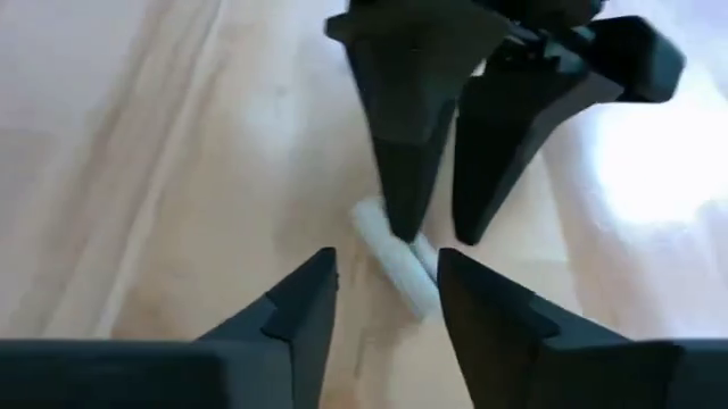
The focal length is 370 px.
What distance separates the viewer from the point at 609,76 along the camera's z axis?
0.482 feet

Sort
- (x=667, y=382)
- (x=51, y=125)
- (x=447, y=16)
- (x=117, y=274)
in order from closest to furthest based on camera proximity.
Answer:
(x=667, y=382), (x=447, y=16), (x=117, y=274), (x=51, y=125)

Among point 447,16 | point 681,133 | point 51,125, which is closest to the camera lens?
point 447,16

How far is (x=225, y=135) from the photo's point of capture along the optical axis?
7.14 inches

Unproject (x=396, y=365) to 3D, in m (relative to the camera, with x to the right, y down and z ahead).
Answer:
(0.013, 0.060, 0.138)

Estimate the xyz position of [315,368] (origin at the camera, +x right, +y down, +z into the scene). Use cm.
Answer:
(-1.0, 3.4, 7.6)

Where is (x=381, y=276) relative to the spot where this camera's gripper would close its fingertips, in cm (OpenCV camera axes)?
(-0.2, 1.1, 4.5)

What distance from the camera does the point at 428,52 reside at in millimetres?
105

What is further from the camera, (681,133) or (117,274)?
(681,133)

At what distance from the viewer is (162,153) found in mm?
172

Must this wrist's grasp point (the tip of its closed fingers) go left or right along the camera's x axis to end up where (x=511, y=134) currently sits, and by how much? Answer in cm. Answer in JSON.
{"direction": "right", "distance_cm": 4.7}

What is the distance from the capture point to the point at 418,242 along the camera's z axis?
16.4 cm

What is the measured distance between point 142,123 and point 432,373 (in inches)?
6.84

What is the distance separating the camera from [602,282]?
16.5 centimetres

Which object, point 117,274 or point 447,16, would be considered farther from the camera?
point 117,274

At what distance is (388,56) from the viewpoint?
0.12m

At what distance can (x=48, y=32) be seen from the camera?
0.20 meters

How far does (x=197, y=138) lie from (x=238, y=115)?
0.02 m

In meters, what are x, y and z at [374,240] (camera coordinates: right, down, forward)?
(0.006, 0.015, 0.162)

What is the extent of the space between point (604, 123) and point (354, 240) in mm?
170

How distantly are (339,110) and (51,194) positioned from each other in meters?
0.14

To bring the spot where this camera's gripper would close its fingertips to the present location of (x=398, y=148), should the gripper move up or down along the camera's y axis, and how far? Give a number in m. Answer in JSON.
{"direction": "up", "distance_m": 0.038}

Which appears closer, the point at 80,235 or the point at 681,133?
the point at 80,235

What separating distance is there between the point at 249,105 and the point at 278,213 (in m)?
0.07

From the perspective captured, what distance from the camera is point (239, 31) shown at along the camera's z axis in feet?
0.72

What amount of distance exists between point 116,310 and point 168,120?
0.306 feet

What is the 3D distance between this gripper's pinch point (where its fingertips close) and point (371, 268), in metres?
0.05
